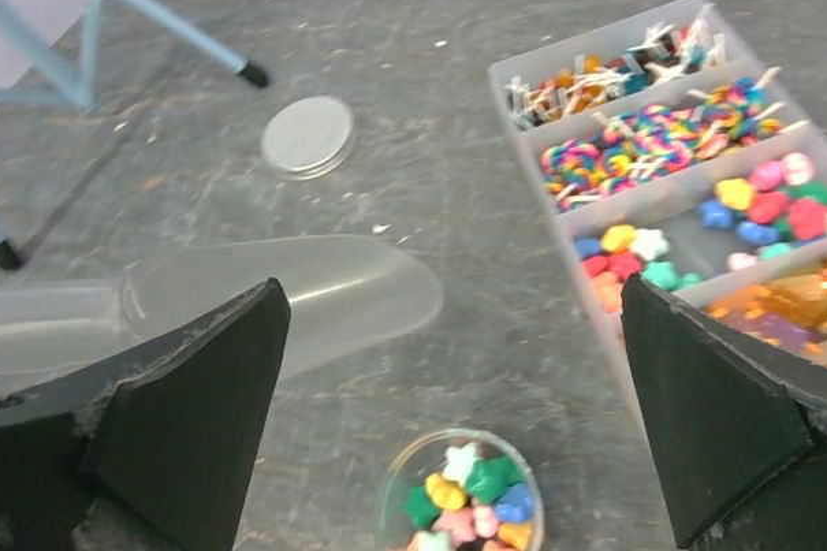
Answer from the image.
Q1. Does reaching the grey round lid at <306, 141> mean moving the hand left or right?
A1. left

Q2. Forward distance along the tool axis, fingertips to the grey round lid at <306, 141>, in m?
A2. 0.291 m

